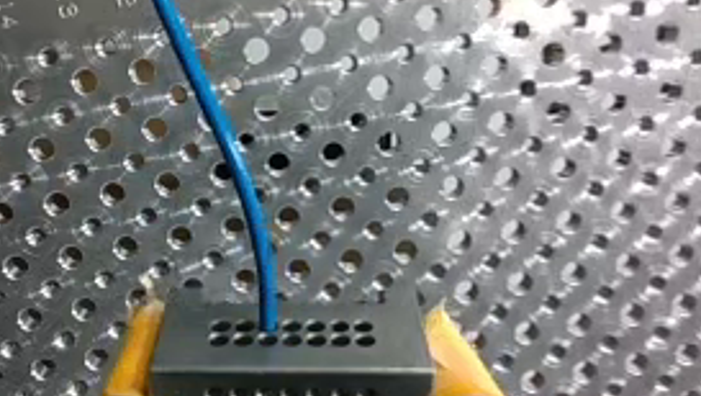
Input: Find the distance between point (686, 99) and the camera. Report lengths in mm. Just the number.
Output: 287
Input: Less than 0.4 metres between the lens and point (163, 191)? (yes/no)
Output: Yes
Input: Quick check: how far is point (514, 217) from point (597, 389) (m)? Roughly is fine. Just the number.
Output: 0.08
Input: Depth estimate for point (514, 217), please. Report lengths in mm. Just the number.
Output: 288
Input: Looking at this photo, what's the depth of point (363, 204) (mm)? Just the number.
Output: 280
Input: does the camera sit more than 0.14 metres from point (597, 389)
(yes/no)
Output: Yes
